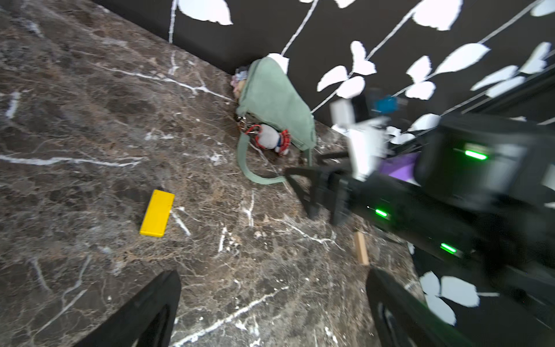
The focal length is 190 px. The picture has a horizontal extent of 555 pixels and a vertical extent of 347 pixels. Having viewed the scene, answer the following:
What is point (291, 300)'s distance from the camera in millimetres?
356

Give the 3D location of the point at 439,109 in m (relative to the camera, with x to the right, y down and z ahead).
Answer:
(0.582, -0.192, 0.676)

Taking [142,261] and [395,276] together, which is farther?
[395,276]

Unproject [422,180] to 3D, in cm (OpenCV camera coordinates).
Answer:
(12.8, 0.9, 16.6)

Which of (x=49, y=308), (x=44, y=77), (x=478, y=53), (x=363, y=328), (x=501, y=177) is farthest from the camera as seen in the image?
(x=478, y=53)

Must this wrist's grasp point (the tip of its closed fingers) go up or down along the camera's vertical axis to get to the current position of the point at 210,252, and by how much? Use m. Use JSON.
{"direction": "down", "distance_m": 0.075}

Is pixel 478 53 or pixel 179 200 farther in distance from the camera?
pixel 478 53

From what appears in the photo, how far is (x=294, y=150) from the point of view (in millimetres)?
538

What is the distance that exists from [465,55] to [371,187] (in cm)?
58.5

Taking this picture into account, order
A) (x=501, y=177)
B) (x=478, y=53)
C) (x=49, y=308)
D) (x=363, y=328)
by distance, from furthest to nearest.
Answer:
(x=478, y=53) → (x=363, y=328) → (x=49, y=308) → (x=501, y=177)

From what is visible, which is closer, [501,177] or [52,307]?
[501,177]

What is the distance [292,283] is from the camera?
0.37 m

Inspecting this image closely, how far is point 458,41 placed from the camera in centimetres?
47.9

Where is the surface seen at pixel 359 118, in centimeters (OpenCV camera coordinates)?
(9.5, -5.1, 21.3)

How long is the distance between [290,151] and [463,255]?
0.40 m

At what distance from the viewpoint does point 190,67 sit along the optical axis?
44.0cm

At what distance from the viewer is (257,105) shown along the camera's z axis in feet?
1.44

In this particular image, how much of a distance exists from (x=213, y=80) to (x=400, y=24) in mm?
448

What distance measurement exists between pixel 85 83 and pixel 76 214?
0.20 meters

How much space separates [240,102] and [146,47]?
0.695 feet

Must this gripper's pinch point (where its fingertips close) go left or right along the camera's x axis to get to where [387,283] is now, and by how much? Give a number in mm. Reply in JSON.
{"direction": "right", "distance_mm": 49}

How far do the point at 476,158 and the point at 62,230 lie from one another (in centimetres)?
41.1

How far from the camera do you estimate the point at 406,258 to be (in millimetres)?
645

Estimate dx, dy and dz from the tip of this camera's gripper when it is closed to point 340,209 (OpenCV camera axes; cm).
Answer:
(8.0, -0.5, 13.3)

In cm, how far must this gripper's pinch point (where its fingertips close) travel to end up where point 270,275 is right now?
28.9

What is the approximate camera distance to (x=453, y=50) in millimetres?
498

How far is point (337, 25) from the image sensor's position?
1.439 ft
